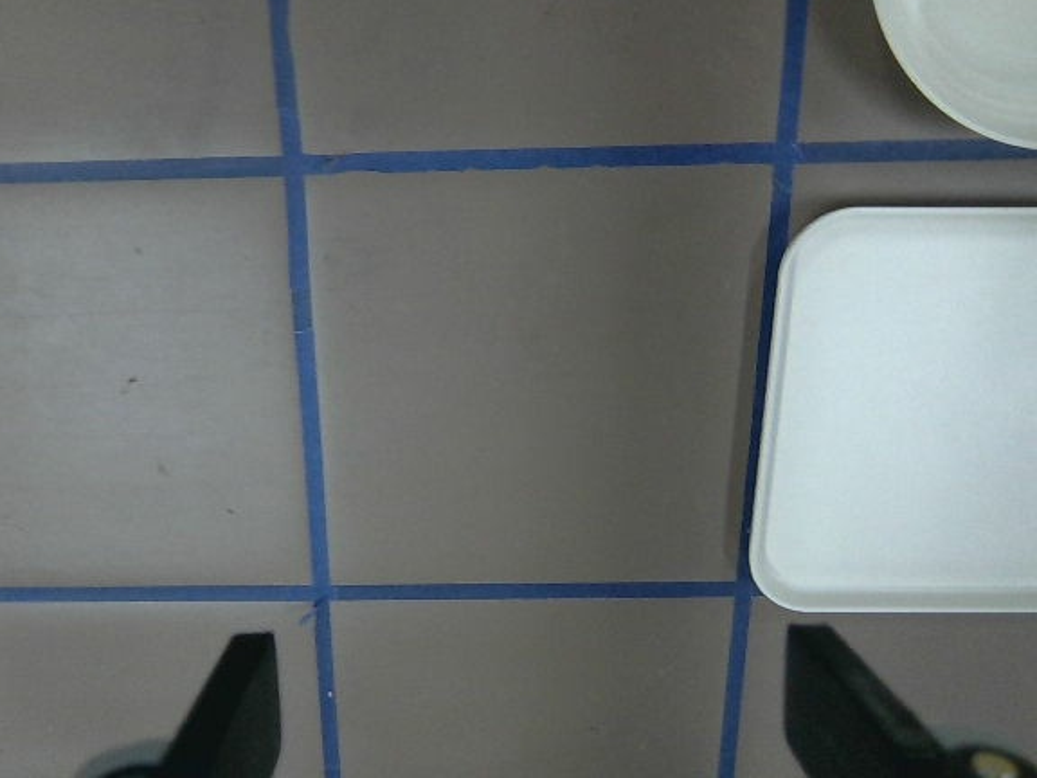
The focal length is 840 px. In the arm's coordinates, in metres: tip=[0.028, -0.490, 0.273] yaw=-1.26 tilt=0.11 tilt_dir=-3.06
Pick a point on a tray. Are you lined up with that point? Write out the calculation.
Tray: at (911, 400)
Spot straight below the gripper: (502, 338)
Gap right in the picture: about 0.214 m
Gap up in the picture: about -0.038 m
Picture right, in the arm's axes = (cos(yaw), sin(yaw)) = (cos(-1.26), sin(-1.26)) = (0.306, -0.952)
Picture up, in the arm's axes = (-sin(yaw), cos(yaw)) = (0.952, 0.306)
Move = gap right * picture right + gap up * picture up = 0.214 * (0.306, -0.952) + (-0.038) * (0.952, 0.306) = (0.029, -0.215) m
Target = tip + move = (0.028, -0.490) + (0.029, -0.215) = (0.057, -0.705) m
Distance to move = sqrt(0.029^2 + (-0.215)^2) = 0.217 m
Lined up (within 0.02 m)? 0.217 >= 0.02, so no
